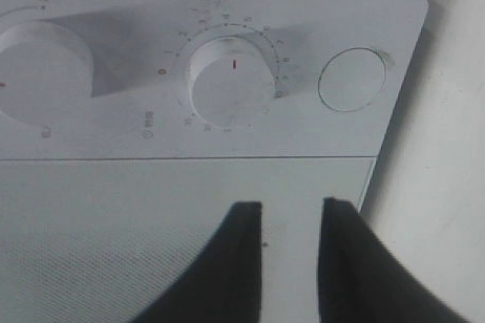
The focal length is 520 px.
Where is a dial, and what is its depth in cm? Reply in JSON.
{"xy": [39, 73], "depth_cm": 19.6}
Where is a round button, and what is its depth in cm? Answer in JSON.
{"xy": [352, 81], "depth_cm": 25.7}
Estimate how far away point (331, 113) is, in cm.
26.4
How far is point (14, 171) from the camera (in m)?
0.23
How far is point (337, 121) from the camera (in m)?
0.27
